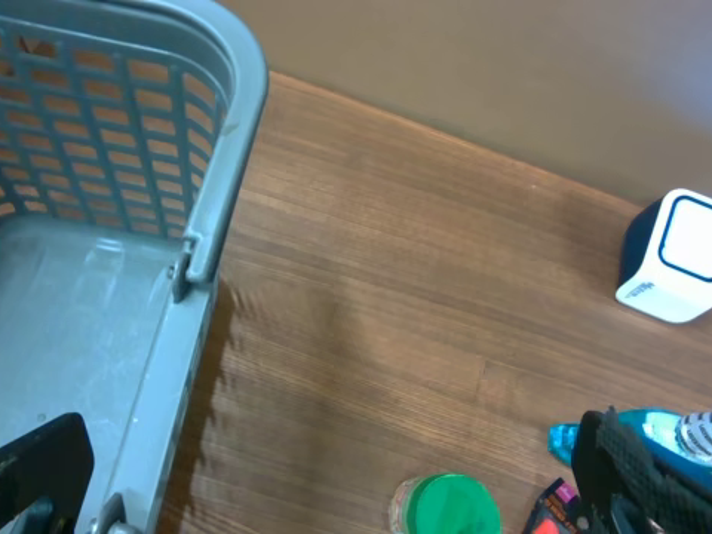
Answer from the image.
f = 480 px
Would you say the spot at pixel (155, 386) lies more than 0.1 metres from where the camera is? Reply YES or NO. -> YES.
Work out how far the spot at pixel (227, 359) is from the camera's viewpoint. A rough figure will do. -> 0.46 metres.
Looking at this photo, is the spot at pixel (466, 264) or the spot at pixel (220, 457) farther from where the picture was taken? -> The spot at pixel (466, 264).
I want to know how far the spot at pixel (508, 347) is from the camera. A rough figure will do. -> 0.52 metres.
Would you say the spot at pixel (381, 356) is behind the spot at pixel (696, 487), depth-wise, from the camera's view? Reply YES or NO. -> YES.
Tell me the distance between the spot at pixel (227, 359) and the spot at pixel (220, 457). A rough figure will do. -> 0.09 metres.
